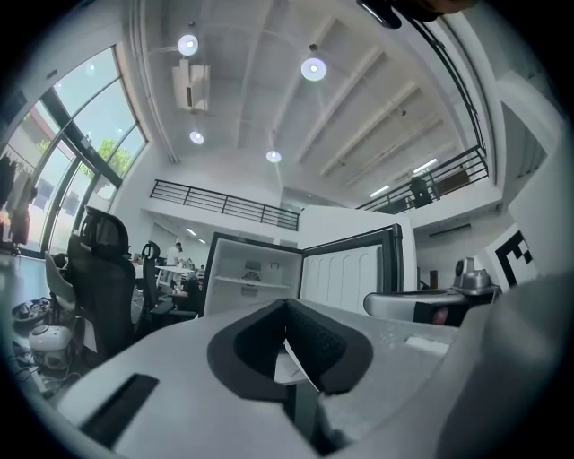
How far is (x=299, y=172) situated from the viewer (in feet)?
18.459

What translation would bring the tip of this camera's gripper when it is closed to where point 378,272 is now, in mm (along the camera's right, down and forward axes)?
(186, 37, 142)

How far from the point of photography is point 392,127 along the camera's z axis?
10.739 feet

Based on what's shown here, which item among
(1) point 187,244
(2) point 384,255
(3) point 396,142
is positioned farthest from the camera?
(1) point 187,244

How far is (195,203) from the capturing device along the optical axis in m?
4.123

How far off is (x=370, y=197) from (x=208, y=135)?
7764mm

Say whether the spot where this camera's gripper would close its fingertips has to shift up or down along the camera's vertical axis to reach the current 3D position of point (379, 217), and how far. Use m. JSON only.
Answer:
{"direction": "up", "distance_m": 0.289}

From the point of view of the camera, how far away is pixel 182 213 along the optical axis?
3.877 meters

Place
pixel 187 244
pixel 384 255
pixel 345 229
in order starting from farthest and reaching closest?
pixel 187 244 > pixel 345 229 > pixel 384 255

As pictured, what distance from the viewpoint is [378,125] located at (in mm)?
3399

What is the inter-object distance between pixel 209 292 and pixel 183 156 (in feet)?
20.425

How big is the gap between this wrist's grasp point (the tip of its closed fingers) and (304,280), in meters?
0.474

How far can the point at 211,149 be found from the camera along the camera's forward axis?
4.642 metres

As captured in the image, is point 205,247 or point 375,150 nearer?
point 375,150

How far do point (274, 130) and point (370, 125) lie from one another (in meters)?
3.243

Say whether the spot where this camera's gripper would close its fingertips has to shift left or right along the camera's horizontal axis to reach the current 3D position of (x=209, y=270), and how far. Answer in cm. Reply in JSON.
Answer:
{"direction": "left", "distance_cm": 31.1}

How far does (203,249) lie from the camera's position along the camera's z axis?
5.448 meters

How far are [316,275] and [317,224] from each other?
11.725 ft

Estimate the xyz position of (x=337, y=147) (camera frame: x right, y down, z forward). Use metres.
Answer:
(1.951, -3.199, 4.597)

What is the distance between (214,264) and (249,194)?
4785 mm

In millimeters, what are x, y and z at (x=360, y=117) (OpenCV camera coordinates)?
(2434, -3709, 3387)

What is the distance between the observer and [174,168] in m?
4.031

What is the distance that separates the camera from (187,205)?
4000 mm

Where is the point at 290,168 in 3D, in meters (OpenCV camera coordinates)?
(0.126, -2.672, 5.536)

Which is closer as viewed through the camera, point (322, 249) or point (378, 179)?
point (322, 249)

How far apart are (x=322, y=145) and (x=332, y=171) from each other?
1.279m
